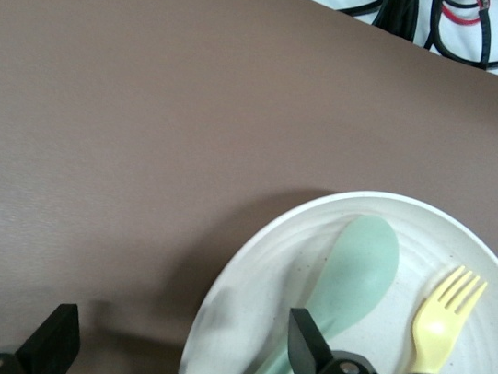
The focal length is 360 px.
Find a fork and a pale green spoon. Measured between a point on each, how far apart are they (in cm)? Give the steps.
Fork: pixel (441, 317), depth ≈ 20.1 cm
Pale green spoon: pixel (360, 269), depth ≈ 19.1 cm
Gap across the image ≈ 5.8 cm
Depth gap = 20.1 − 19.1 = 1.0 cm
Distance = √(gap across the image² + depth gap²) = √(5.8² + 1.0²) = 5.9 cm
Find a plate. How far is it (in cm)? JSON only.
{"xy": [270, 278], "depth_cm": 18.5}
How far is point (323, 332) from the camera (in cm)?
18.5
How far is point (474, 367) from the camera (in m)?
0.204
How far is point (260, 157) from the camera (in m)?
0.198
